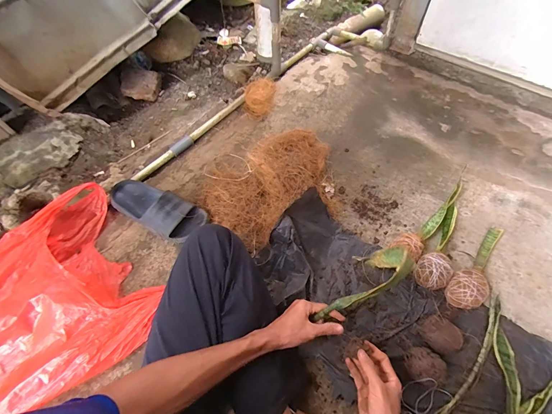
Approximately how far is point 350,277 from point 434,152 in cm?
48.2

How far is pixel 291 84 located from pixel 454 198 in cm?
65.1

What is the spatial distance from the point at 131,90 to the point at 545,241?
131.0 cm

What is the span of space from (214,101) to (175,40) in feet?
0.86

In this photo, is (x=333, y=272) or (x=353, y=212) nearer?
(x=333, y=272)

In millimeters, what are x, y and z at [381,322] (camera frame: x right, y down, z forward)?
(223, 242, 602)

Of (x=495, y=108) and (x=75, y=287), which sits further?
(x=495, y=108)

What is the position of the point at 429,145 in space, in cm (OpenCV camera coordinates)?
(46.5, -18.5, 86.6)

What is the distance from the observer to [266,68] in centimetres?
108.2

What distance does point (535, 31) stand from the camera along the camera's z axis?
33.87 inches

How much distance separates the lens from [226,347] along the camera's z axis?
43.7 cm

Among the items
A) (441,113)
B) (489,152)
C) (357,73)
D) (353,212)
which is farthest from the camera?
(357,73)

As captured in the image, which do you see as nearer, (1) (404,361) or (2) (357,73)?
(1) (404,361)

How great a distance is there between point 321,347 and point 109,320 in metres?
0.43

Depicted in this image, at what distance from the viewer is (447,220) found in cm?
71.8

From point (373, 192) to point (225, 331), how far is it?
52.5 cm

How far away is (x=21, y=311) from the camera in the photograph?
1.891ft

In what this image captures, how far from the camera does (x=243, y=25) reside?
1.25m

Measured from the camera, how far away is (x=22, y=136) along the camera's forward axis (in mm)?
765

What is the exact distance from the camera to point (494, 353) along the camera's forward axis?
0.56 meters

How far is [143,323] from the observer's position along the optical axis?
0.58 m

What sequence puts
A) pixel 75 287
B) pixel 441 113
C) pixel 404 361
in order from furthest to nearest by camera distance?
pixel 441 113, pixel 75 287, pixel 404 361

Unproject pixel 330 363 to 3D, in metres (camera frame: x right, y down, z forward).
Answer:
(0.107, 0.306, 0.562)
